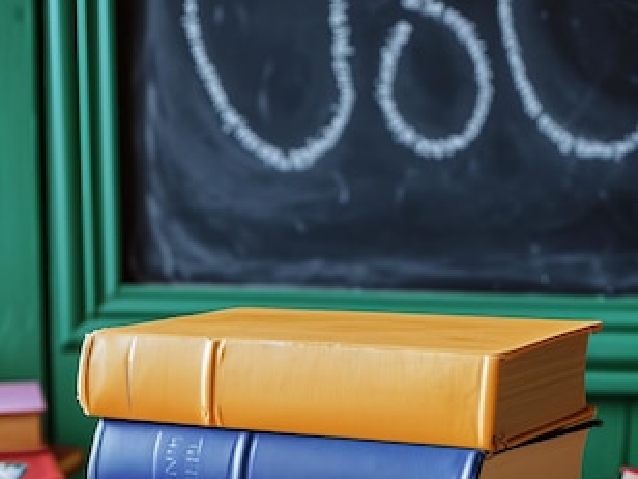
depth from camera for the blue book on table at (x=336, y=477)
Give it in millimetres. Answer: 1050
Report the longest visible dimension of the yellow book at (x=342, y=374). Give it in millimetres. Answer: 231
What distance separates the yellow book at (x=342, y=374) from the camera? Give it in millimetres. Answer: 1044
